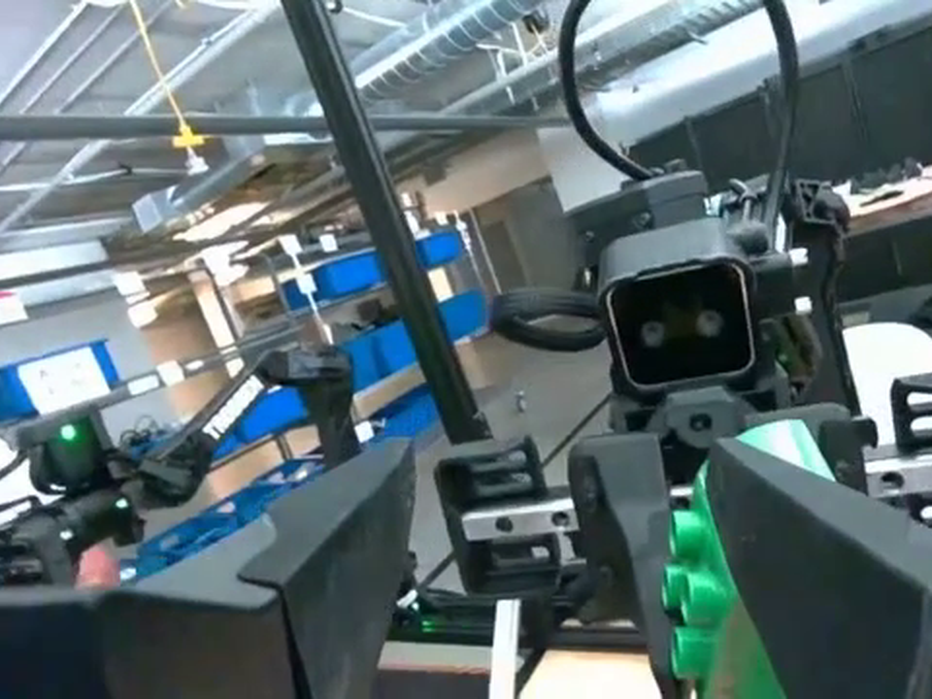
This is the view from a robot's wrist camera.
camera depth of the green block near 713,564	10.8 cm
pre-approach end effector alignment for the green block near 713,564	Right 2.4 cm, down 1.6 cm
